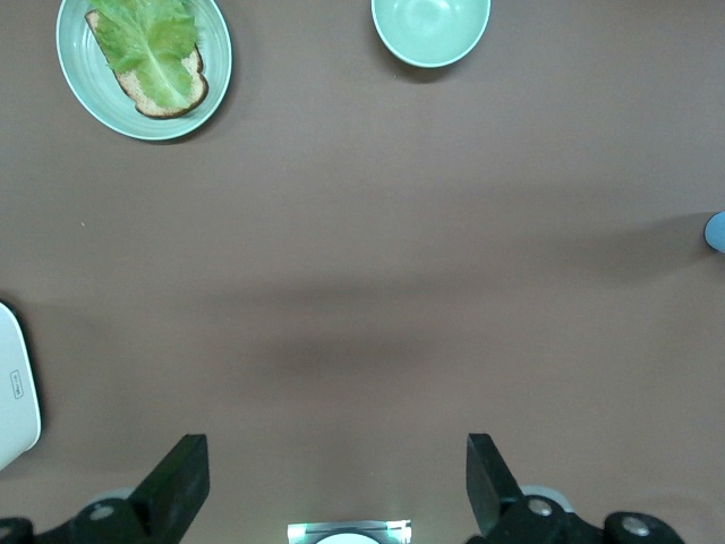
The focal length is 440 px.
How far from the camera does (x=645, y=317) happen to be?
2.099 feet

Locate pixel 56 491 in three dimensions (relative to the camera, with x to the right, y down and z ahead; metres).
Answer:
(-0.468, 0.323, 0.657)

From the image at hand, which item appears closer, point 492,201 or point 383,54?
point 383,54

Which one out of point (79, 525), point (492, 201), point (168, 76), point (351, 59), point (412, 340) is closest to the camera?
point (79, 525)

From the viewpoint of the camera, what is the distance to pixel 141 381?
0.624m

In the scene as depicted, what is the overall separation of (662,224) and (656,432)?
32.8 cm

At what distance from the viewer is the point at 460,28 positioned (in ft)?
1.709

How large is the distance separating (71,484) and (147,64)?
23.99 inches

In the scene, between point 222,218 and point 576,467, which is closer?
point 222,218

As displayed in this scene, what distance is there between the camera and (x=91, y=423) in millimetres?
635

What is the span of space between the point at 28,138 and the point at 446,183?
0.533 metres

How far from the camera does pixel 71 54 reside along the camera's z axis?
1.685ft

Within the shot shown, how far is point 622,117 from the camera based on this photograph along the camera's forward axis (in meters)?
0.575

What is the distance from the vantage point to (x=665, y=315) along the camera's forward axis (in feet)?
2.101

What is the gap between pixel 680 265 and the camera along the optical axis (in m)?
0.625

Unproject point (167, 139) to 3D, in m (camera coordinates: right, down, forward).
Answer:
(-0.253, -0.174, 0.554)

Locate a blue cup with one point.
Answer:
(716,232)

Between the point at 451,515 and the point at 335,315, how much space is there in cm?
38.3
